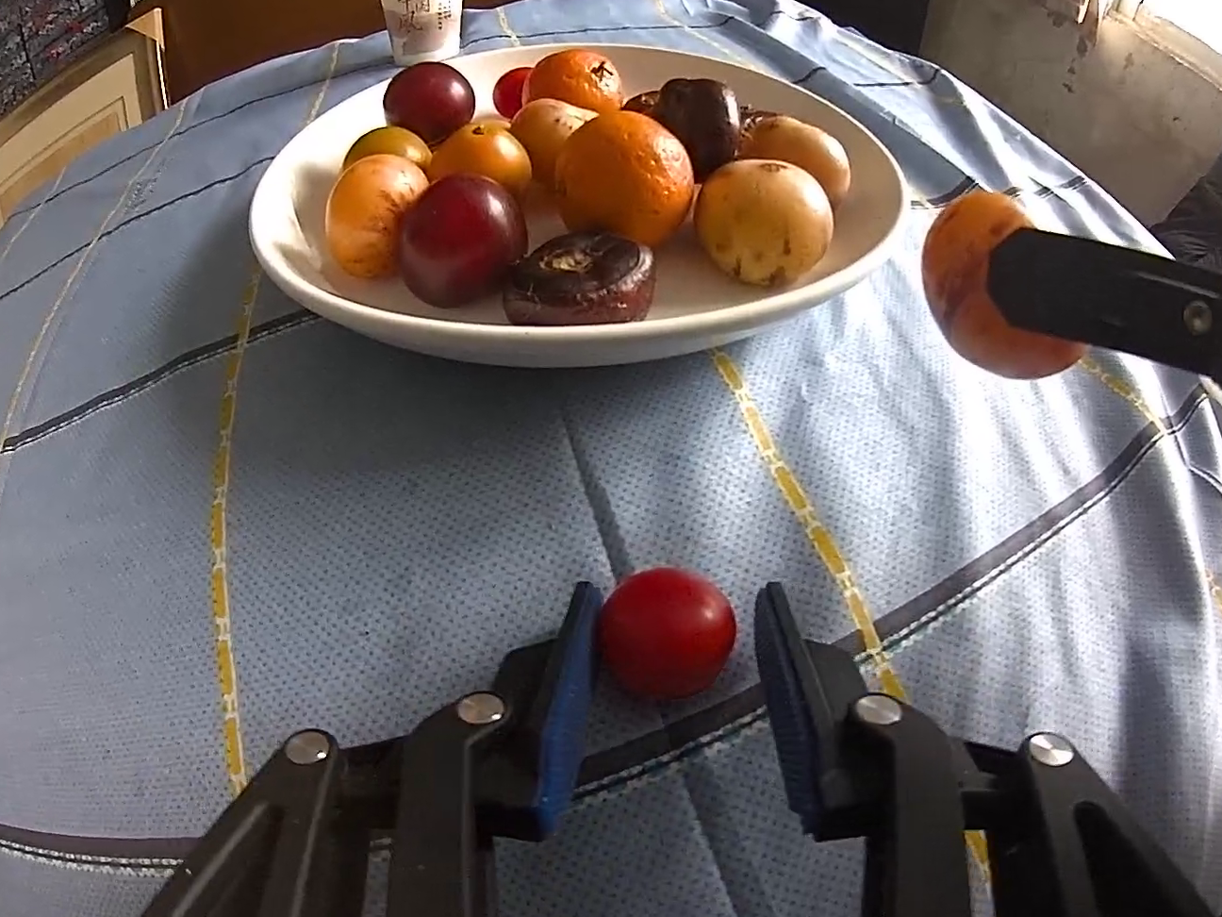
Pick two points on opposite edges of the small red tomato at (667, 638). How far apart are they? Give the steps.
Real size ≈ 2.8 cm
Edges: (667, 566), (667, 702)
Apparent size = 702 - 566 = 136 px
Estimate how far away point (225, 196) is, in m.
0.216
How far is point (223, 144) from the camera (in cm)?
25.8
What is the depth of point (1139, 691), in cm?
12.1
